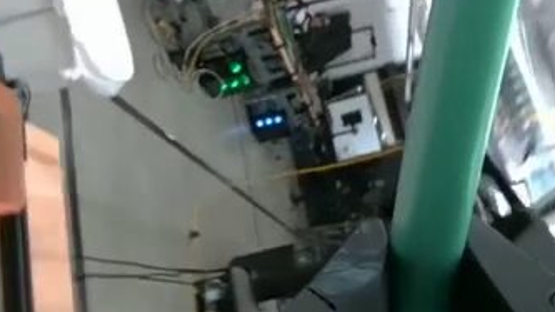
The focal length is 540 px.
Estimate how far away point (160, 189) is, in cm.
336.9
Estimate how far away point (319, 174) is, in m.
6.058
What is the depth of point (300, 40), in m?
5.361
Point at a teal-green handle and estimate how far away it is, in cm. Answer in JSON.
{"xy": [449, 152], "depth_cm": 7.6}
